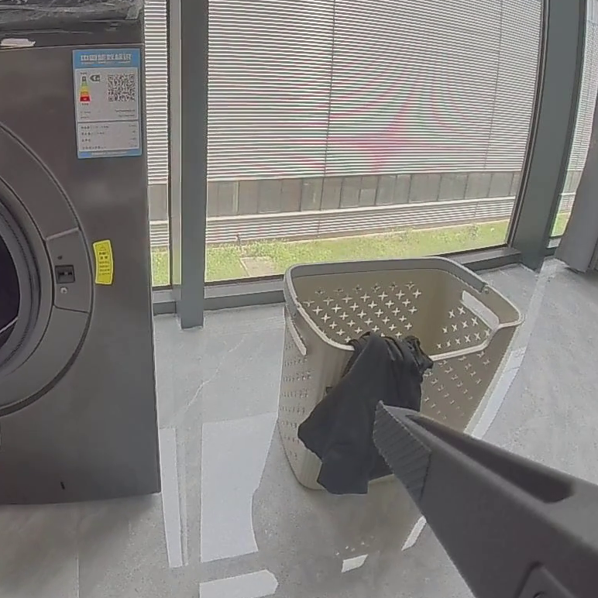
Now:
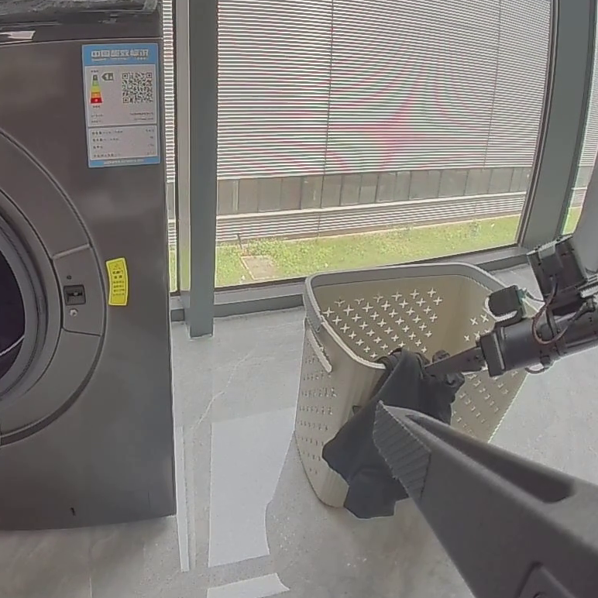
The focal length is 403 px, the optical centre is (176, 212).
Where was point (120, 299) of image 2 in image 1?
[105, 278]
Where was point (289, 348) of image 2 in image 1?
[275, 338]
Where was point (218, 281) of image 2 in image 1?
[210, 276]
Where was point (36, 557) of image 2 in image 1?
[27, 531]
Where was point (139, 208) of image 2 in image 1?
[124, 196]
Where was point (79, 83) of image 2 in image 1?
[70, 83]
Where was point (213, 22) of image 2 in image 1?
[205, 24]
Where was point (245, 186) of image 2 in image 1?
[246, 187]
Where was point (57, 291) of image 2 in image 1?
[49, 270]
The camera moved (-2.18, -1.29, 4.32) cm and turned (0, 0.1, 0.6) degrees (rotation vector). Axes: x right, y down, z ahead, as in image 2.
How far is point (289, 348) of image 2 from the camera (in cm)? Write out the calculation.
Match in image 1: (275, 338)
Lens distortion: too large to triangulate
Estimated depth ≈ 101.9 cm
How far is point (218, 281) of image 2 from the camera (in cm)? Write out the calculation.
Match in image 1: (210, 276)
Lens distortion: small
Corrected for the turn = (210, 276) rotated by (0, -0.1, -0.6) degrees = (210, 276)
Shift in x = 210 - 218 = -8 px, too small to triangulate
Estimated depth ≈ 120.3 cm
